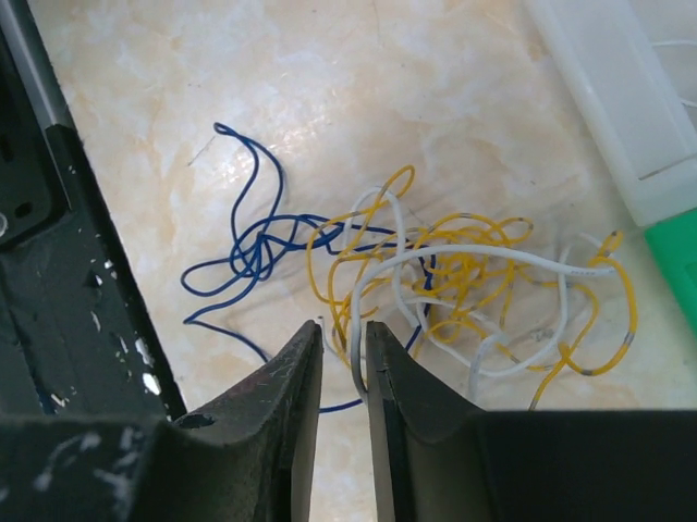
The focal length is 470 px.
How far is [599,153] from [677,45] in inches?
2.06

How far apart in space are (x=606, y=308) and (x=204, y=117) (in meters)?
0.203

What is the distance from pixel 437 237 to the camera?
20.4cm

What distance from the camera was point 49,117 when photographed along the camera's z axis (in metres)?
0.251

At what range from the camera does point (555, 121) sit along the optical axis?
0.198 metres

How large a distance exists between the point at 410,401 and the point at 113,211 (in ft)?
0.698

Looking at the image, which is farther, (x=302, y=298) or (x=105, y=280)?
(x=105, y=280)

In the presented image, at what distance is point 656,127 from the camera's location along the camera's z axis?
0.501ft

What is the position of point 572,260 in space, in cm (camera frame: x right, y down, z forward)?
(9.3, 0.0, 19.4)

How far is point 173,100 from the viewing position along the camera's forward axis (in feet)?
0.781

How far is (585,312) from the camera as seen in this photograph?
0.629 feet

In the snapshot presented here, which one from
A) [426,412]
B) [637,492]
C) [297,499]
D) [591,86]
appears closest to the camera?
[637,492]

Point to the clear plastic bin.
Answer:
[636, 121]

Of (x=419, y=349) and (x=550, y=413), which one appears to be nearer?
(x=550, y=413)

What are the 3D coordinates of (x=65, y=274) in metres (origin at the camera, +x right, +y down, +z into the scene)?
(-0.146, 0.007, 0.244)

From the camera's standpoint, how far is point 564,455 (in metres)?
0.032

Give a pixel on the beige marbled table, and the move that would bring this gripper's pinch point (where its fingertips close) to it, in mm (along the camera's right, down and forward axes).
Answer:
(168, 87), offset (-90, -109, 90)

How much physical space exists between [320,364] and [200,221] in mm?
121

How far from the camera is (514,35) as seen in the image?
0.203m
